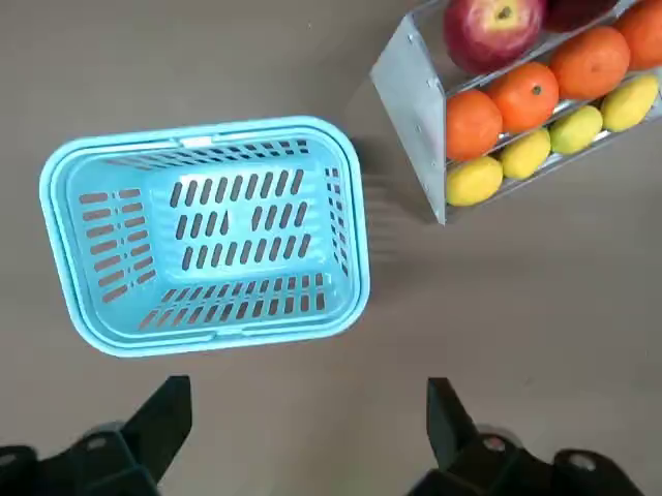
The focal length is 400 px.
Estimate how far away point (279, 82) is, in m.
0.552
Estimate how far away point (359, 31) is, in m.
0.543
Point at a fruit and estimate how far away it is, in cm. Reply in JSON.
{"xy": [524, 93], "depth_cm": 42.2}
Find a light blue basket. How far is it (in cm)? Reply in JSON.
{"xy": [210, 237], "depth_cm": 59.0}
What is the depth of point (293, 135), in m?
0.405
